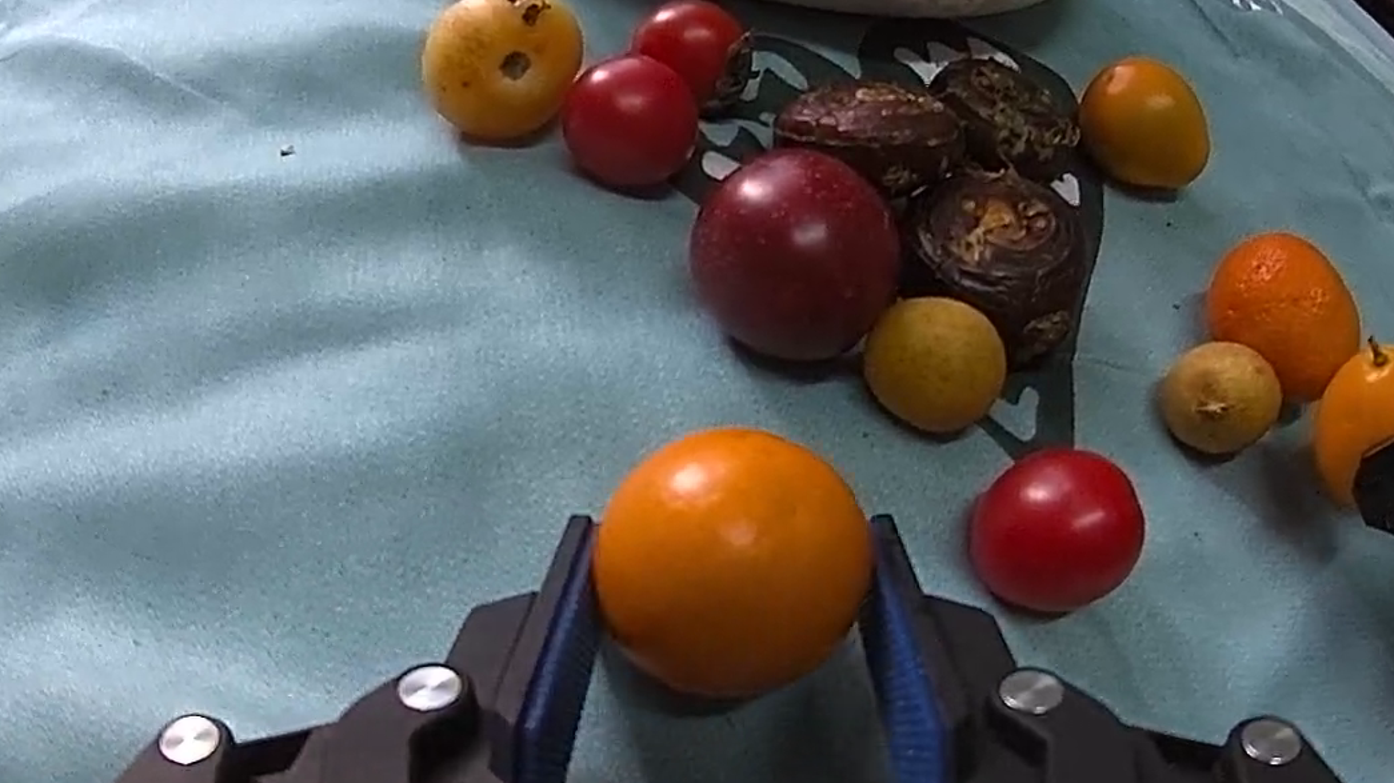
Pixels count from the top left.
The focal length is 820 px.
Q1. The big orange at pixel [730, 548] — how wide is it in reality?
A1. 1.4 inches

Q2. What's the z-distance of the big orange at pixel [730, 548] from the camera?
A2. 3.7 inches

